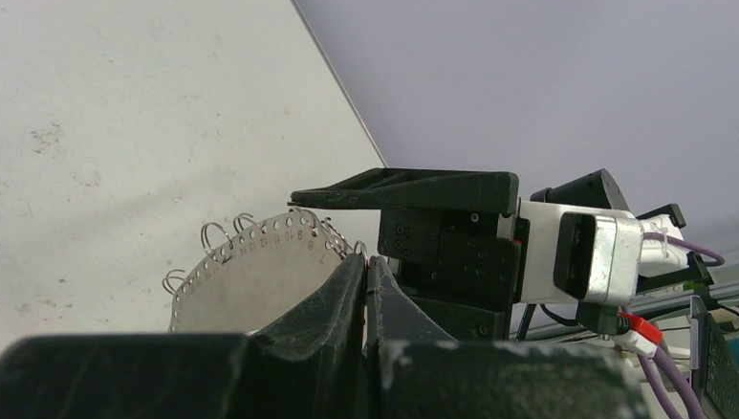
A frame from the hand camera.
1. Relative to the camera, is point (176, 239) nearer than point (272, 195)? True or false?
true
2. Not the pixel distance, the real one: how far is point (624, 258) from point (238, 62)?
~60 cm
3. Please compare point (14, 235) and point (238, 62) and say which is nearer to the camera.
point (14, 235)
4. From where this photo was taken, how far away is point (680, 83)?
~64 cm
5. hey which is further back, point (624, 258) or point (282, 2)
point (282, 2)
